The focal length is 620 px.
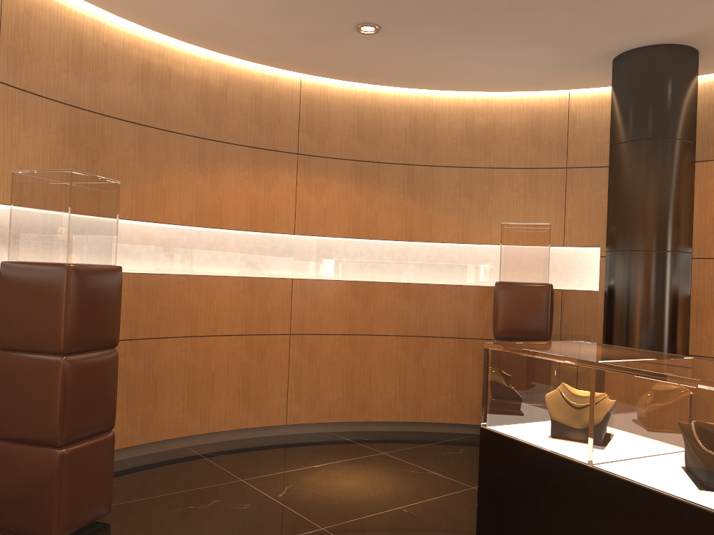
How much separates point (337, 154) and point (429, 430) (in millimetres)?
2818

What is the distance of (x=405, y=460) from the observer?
5.08 m

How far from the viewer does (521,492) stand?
250 centimetres

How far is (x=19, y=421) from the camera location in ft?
10.8

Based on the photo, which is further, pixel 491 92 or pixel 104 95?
pixel 491 92

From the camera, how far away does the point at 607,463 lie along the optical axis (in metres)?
2.14

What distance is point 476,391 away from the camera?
5980 millimetres

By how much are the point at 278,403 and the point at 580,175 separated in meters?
3.51

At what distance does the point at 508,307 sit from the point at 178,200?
2860mm

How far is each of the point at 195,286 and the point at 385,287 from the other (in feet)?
5.93

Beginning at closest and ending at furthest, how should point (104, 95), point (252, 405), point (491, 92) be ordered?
point (104, 95), point (252, 405), point (491, 92)

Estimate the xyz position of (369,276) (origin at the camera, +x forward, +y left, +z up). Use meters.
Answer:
(5.94, -0.12, -0.08)

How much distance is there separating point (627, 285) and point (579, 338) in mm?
1210

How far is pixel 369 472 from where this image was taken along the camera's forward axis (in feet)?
15.5

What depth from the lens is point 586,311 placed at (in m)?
5.74

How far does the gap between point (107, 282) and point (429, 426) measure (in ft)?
11.9

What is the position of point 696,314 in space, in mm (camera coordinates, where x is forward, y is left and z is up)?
(5270, -2897, -401)

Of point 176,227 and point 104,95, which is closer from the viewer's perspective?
point 104,95

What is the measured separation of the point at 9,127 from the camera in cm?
388

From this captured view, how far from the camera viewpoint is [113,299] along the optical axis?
11.8 feet

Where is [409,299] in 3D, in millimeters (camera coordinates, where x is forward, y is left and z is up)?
(5993, -510, -308)

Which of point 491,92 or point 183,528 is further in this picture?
point 491,92

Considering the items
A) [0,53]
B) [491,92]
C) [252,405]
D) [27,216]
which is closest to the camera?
[27,216]
